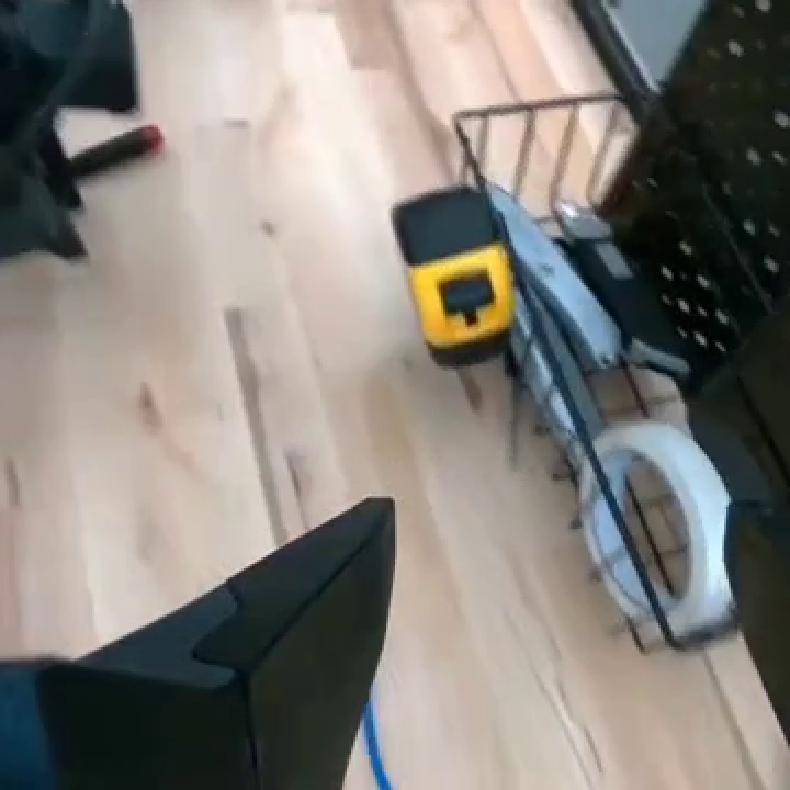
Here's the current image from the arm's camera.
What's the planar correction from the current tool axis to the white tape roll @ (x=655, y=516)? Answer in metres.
You'd move 0.082 m right and 0.153 m down.

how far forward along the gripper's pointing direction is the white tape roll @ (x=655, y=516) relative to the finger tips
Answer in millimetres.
266 mm more.

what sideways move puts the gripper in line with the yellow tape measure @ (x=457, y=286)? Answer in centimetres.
About 2.9 cm left, I think.

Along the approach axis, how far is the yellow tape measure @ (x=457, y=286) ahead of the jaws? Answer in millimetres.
Approx. 239 mm.

